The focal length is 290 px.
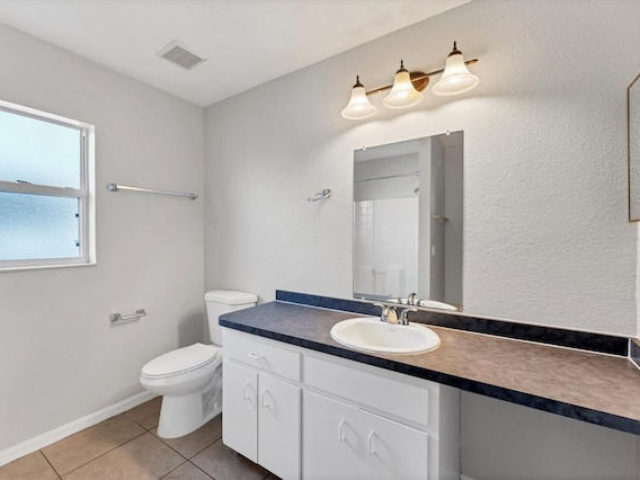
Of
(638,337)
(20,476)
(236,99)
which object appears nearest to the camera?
(638,337)

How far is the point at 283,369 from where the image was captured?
4.57 ft

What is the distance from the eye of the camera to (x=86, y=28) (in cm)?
164

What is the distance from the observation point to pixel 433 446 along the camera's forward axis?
1.02m

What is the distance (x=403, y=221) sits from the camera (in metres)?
1.62

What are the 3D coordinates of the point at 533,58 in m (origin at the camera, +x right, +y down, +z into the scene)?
(0.94, -0.80, 1.27)

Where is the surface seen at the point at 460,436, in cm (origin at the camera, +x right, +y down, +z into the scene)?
(69, 97, 141)

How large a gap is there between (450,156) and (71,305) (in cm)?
248

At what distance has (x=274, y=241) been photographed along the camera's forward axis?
7.06 feet

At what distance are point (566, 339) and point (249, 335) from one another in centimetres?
144

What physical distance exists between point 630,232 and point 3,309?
3.05 m

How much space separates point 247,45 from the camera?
177 cm

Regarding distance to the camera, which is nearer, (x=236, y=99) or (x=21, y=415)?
(x=21, y=415)

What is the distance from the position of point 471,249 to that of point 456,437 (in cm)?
89

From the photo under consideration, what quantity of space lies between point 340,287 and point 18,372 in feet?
6.40

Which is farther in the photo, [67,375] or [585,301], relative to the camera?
[67,375]

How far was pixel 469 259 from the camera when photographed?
1425 mm

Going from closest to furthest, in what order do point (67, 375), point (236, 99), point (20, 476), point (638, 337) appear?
point (638, 337) < point (20, 476) < point (67, 375) < point (236, 99)

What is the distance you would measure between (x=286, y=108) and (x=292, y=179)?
522 millimetres

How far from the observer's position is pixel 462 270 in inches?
56.9

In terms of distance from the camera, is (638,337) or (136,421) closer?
(638,337)

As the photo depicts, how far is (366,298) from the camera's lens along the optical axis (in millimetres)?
1748

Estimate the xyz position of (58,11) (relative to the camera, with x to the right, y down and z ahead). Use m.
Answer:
(-1.38, -1.20, 1.51)
